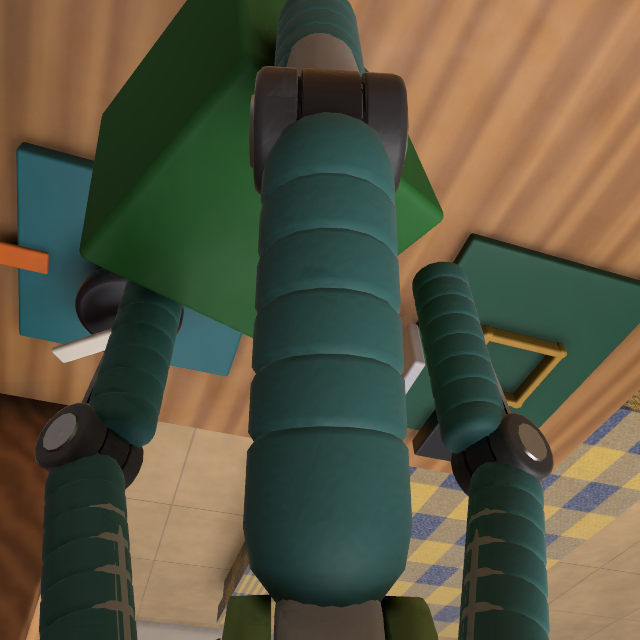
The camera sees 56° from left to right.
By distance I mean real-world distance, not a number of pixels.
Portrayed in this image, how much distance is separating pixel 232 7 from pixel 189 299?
0.195ft

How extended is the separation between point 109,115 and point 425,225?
0.271 feet

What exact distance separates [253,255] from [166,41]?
0.177 ft

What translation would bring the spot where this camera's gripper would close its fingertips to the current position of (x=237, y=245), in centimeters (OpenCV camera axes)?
(-1.4, 0.3, -0.6)

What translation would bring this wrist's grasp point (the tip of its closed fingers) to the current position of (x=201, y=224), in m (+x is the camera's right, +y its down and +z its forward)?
(-0.020, 0.000, -0.012)

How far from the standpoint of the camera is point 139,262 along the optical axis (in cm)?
12.3

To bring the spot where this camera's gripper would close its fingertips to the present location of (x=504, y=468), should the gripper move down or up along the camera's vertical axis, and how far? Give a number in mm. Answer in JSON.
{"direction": "down", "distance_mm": 47}

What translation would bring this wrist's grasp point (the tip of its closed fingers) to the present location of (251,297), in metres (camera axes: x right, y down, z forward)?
(-0.013, 0.013, 0.006)

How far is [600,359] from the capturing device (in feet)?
1.378

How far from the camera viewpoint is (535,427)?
0.122 metres

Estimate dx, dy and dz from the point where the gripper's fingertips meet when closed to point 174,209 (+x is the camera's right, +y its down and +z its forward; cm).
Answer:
(-2.5, -0.3, -1.5)

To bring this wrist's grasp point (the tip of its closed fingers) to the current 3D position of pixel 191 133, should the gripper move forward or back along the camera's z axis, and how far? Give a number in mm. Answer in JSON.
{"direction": "back", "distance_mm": 27}

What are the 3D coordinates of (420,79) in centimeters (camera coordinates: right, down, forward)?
(4.9, -11.7, 29.1)

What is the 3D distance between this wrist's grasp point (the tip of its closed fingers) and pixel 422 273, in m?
0.034

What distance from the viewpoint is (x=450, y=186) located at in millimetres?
332

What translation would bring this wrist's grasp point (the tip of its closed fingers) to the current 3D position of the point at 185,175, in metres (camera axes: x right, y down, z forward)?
(-0.022, -0.008, -0.021)

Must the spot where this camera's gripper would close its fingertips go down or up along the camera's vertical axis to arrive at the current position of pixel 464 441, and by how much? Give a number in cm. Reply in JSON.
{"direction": "down", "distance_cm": 4.3}

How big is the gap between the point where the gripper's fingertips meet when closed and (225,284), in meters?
0.021

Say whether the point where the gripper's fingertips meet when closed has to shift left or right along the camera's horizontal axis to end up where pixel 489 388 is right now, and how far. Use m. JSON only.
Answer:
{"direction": "right", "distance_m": 0.038}

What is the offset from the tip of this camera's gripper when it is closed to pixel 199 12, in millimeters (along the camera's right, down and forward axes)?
(-22, -45, -6)
